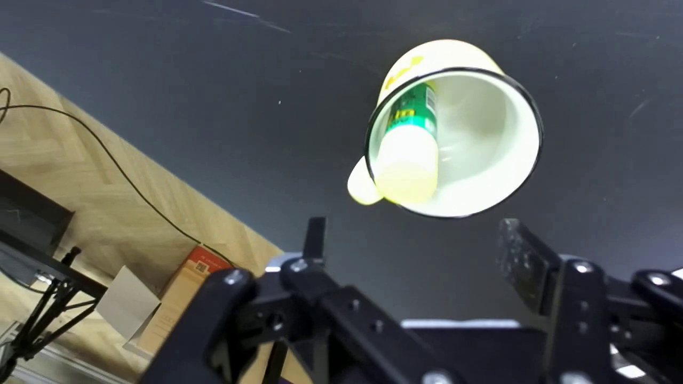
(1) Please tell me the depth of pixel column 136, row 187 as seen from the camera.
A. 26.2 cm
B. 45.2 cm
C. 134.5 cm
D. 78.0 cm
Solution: C
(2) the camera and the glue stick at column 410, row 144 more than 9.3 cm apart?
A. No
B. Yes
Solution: B
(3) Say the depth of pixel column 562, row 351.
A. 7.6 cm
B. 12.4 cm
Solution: A
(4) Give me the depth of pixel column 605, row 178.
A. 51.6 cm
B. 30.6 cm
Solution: B
